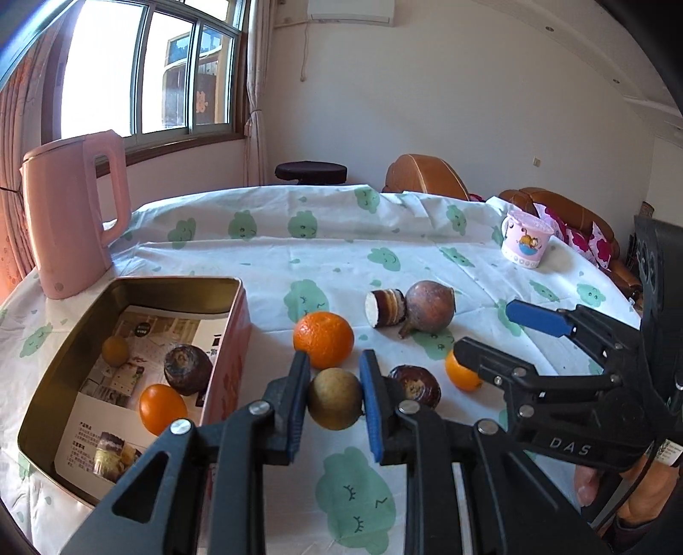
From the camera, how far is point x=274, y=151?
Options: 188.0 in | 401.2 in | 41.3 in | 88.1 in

88.1 in

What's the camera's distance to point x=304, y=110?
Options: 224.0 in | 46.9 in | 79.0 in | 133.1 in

79.0 in

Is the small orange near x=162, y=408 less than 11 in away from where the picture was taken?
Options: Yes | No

Yes

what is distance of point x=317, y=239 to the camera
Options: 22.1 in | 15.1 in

15.1 in

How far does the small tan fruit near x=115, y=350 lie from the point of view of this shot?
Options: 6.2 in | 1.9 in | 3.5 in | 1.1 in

6.2 in

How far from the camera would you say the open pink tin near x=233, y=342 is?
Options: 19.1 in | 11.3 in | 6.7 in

6.7 in

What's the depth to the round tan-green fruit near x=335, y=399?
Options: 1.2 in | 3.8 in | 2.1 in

3.8 in

